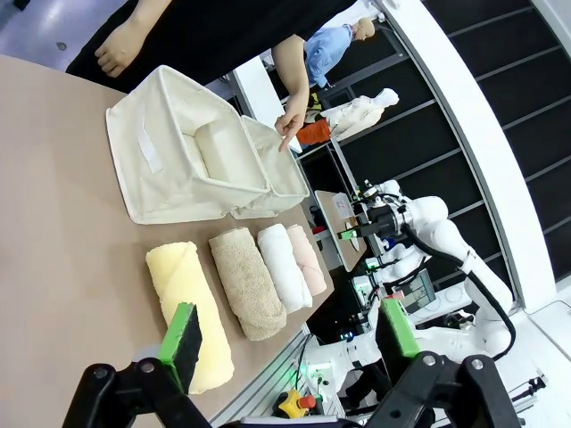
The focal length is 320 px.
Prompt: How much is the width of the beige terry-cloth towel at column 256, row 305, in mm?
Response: 86 mm

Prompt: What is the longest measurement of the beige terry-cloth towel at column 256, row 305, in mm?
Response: 205 mm

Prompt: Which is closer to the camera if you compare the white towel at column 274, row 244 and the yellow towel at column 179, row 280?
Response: The yellow towel

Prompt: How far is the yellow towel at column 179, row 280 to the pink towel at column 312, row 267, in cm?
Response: 58.5 cm

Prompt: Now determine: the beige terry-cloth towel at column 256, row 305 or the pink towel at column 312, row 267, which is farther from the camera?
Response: The pink towel

